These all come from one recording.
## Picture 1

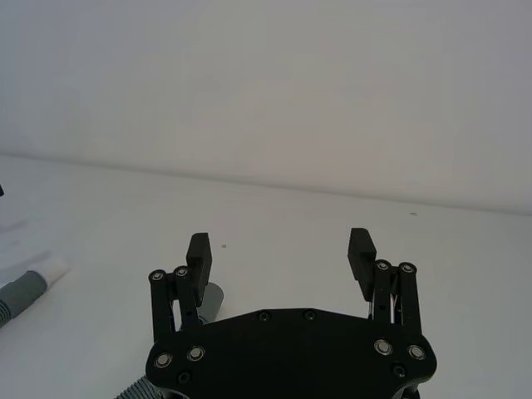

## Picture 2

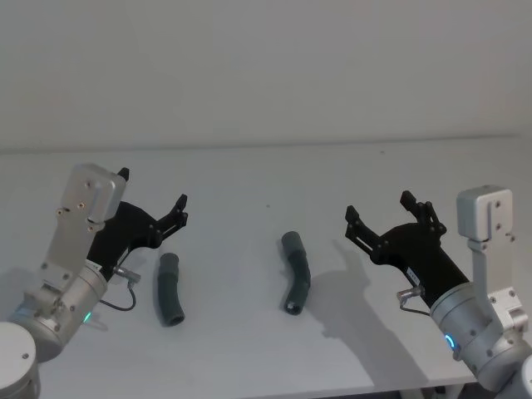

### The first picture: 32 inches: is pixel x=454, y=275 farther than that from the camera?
Nope.

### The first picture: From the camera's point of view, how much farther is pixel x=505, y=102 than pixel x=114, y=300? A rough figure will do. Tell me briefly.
2 inches more distance.

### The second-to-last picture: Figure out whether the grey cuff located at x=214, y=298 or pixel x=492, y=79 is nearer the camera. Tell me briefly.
The grey cuff located at x=214, y=298 is nearer.

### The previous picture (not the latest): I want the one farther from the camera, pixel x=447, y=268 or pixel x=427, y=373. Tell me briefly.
Pixel x=447, y=268 is deeper.

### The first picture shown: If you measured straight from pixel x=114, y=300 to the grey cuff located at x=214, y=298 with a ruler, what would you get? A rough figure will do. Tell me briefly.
I'd say 4 inches.

